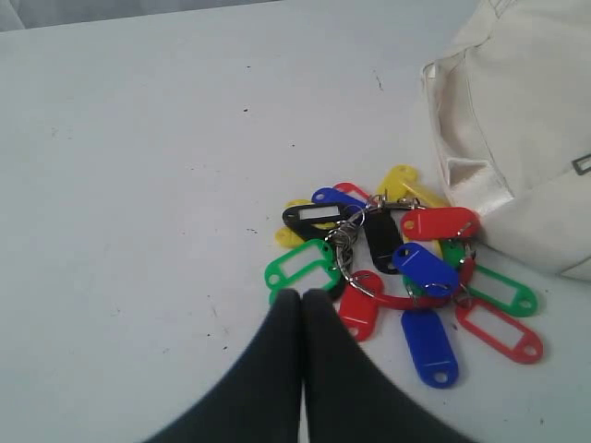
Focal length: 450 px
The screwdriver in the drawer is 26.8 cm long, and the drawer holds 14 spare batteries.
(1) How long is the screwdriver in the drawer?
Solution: 26.8 cm
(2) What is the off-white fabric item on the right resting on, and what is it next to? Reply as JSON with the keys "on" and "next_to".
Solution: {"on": "white table", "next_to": "pile of colorful key tags"}
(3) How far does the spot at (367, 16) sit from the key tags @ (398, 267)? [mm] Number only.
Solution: 418
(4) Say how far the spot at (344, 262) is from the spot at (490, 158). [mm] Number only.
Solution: 120
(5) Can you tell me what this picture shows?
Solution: A dark gripper reaches toward a pile of colorful plastic key tags and a chain on a white surface, with an off-white fabric item at the right.
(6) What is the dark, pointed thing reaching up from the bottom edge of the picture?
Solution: Probably the robot's gripper
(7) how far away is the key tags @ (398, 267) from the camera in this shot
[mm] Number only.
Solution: 280
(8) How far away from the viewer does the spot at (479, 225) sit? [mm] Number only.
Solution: 293
